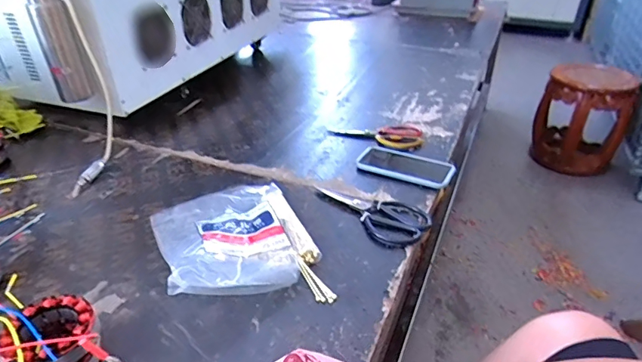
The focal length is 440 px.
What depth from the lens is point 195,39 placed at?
1.055 m

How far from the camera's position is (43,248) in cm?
63.3

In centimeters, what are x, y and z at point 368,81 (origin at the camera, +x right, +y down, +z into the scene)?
(13.1, -27.3, 119.5)

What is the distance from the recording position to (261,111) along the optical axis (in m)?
1.043

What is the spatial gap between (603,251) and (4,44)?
1697 mm

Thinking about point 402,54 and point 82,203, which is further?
point 402,54

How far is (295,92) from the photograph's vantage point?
114.5cm

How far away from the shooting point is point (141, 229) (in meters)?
0.667

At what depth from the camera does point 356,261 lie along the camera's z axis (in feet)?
1.939

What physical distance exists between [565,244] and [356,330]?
1173 mm

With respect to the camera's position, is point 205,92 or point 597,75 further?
point 597,75

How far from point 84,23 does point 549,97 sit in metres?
1.512

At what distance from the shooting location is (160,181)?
0.771 meters

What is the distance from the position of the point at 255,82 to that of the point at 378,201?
2.140 ft

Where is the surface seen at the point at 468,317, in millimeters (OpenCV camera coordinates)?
(409, 376, 1197)

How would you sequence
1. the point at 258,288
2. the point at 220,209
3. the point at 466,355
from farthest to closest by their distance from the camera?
the point at 466,355
the point at 220,209
the point at 258,288

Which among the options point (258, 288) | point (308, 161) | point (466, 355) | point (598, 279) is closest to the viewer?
point (258, 288)

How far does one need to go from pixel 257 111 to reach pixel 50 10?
0.441 meters

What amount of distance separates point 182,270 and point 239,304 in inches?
3.34

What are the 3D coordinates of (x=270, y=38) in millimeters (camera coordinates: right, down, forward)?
(-175, -489, 1509)

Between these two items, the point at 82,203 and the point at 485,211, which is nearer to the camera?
the point at 82,203

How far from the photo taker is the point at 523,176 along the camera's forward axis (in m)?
1.704

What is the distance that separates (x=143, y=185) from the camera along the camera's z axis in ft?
2.501
